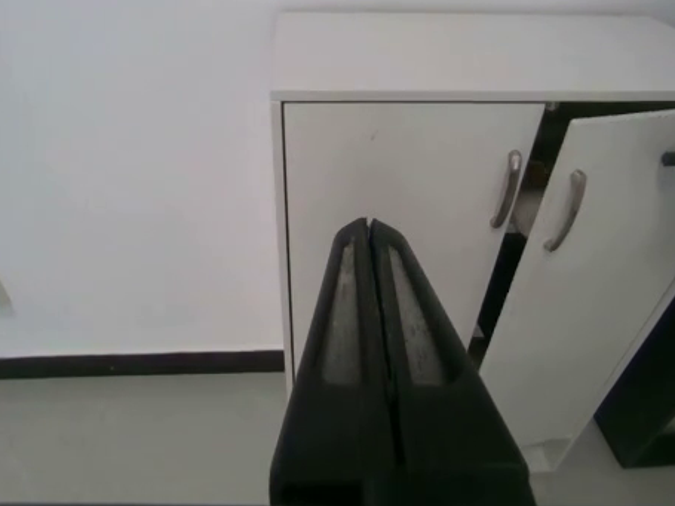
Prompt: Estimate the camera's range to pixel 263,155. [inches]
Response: about 30.2 inches

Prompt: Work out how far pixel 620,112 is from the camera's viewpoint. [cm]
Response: about 48.1 centimeters

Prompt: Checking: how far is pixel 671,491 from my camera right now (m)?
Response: about 0.999 meters

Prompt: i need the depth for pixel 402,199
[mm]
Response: about 503 millimeters

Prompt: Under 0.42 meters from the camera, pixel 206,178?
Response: no

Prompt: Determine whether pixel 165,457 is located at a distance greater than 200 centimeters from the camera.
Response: no

